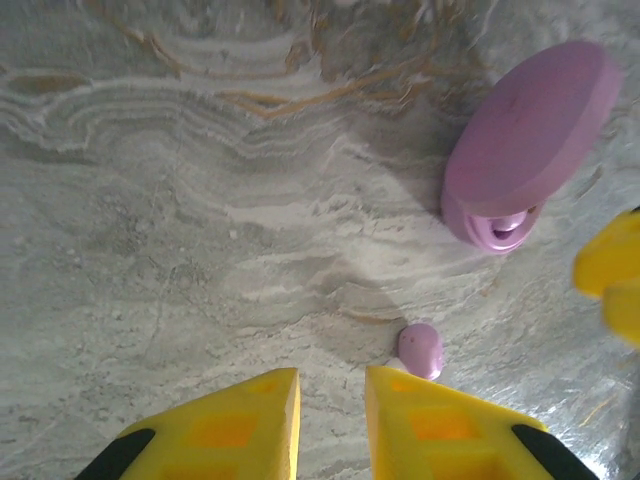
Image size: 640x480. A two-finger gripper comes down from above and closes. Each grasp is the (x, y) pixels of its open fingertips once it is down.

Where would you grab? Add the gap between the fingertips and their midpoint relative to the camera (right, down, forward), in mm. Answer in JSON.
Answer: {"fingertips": [[448, 245], [542, 24]], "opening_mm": 81, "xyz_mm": [55, -35, 126]}

